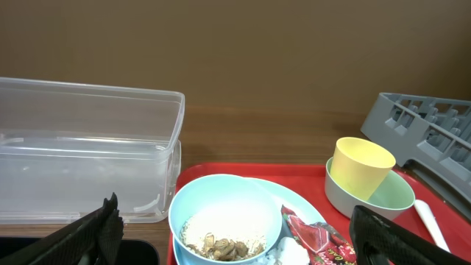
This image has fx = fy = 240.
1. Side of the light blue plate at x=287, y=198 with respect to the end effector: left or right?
right
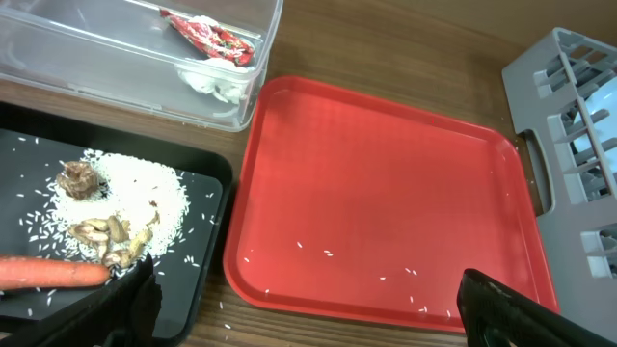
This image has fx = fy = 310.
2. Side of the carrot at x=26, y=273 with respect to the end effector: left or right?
left
